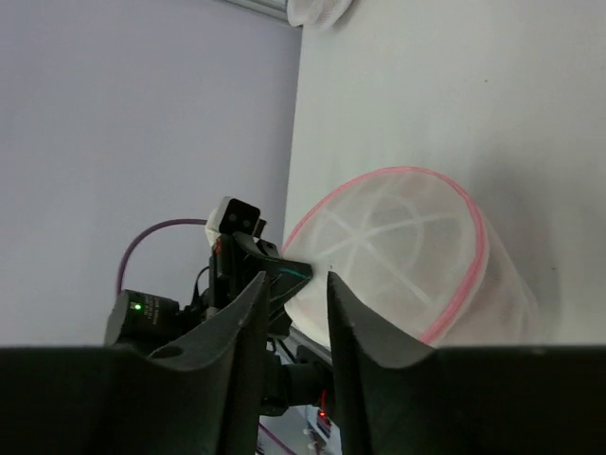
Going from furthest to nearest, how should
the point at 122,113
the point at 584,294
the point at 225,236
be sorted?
the point at 122,113 > the point at 225,236 > the point at 584,294

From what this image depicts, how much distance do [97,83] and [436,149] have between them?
2.304 ft

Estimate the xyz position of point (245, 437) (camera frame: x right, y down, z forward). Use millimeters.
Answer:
(-13, 50, 89)

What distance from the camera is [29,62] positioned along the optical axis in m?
0.711

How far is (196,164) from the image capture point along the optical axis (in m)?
0.837

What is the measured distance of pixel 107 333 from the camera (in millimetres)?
345

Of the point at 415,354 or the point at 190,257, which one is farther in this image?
the point at 190,257

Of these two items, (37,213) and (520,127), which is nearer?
(520,127)

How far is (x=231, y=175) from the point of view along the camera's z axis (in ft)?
2.847

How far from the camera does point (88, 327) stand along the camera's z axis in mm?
754

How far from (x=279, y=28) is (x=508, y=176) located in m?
0.774

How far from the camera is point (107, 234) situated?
0.767m

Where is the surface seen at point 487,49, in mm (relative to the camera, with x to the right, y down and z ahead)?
(180, -173, 356)

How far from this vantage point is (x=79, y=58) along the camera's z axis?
2.439ft

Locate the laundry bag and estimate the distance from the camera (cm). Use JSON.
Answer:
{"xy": [407, 251], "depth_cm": 26.6}

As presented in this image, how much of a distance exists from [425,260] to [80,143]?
2.463 ft

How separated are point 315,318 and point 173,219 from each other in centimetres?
62.3

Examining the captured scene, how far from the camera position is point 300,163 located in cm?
78.5
